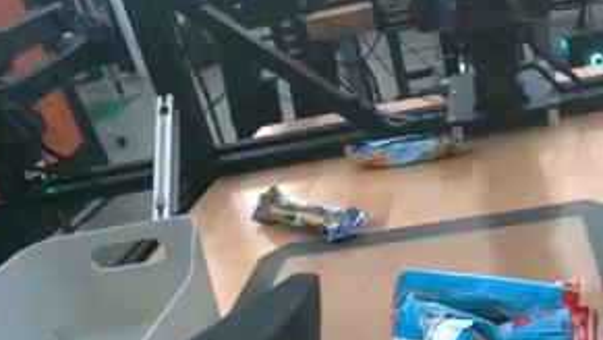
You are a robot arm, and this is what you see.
1. Please tell me whether the spot at pixel (x=512, y=241) or the spot at pixel (x=25, y=206) is farther from the camera.
spot at pixel (x=25, y=206)
2. How much distance separates the camera from the spot at pixel (x=158, y=156) (centimeters)? Digits only.
79.9
3. How far away does the spot at pixel (x=210, y=133) sit from the point where this was shot (centimeters)? Digits only.
84.7
4. I'd like to know which is nearer the camera: the spot at pixel (x=212, y=50) or the spot at pixel (x=175, y=303).
spot at pixel (x=175, y=303)
5. Is the spot at pixel (x=429, y=224) out past 100 centimetres from the camera? (yes/no)
No.
6. Length of the straight line joining the spot at pixel (x=158, y=156) and the spot at pixel (x=210, y=133) (centimeters)? Digits only.
7.5
7. Distance from the spot at pixel (x=175, y=303) to the spot at pixel (x=25, y=206) (centimeters)? Digits only.
55.7
8. Give an estimate of the distance between the spot at pixel (x=212, y=50) and the spot at pixel (x=429, y=224). Answer in centimeters. Digits only.
39.1
